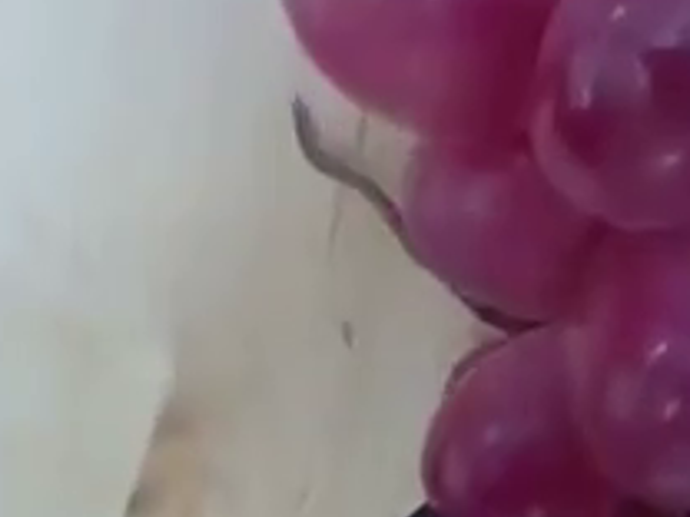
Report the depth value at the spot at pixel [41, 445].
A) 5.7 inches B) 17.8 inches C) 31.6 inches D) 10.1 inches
A
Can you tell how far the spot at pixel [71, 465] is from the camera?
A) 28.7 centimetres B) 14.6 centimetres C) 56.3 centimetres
B
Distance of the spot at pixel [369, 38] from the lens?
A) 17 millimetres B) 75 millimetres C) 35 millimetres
B
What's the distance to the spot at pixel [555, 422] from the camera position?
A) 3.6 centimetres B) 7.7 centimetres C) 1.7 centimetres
B
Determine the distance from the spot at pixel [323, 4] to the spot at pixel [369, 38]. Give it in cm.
0.4 centimetres.
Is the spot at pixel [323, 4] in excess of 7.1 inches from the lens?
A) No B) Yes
A
